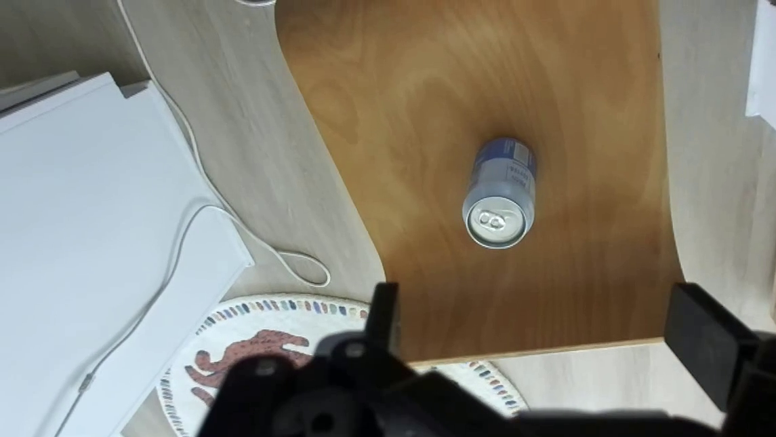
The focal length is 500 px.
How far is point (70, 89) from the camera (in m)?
0.942
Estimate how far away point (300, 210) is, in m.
1.229
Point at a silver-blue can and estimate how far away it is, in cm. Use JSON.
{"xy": [501, 194], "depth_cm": 46.1}
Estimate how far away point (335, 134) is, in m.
0.549
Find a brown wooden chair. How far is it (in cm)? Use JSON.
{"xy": [577, 298], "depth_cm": 59.9}
